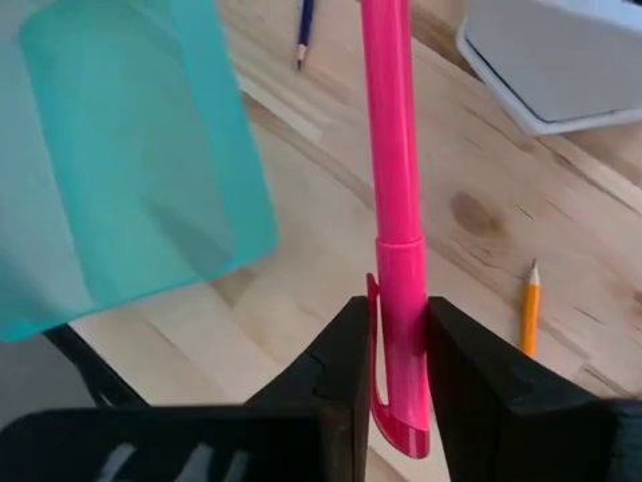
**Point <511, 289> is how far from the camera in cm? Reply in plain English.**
Roughly 24.4cm from the viewpoint.

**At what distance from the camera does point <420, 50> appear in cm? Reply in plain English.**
It's roughly 25.9cm from the lens.

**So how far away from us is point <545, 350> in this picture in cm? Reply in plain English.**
Looks like 23.9cm.

